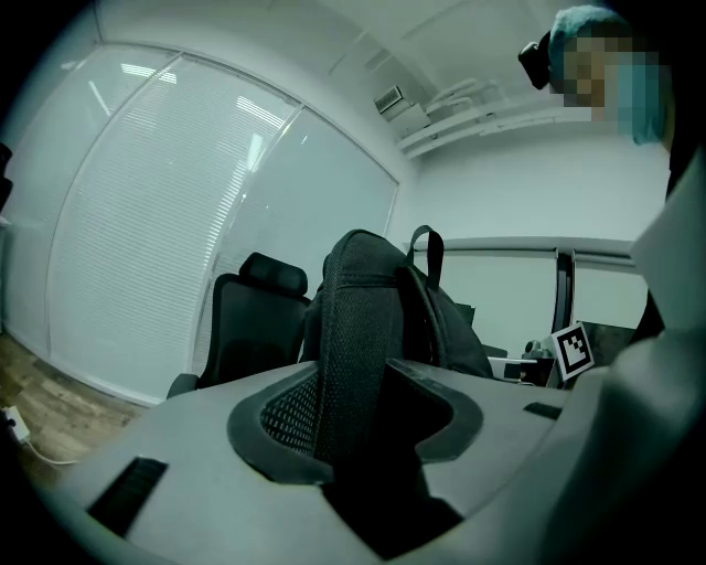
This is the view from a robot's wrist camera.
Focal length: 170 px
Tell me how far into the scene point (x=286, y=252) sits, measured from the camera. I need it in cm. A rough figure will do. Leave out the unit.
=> 104
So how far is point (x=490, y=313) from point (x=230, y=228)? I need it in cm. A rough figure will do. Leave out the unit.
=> 187
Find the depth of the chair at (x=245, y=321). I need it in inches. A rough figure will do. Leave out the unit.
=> 28
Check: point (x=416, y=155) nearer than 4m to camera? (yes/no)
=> Yes.
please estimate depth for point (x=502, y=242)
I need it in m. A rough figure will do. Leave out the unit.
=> 1.05
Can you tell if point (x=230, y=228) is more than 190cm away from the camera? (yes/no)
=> No.
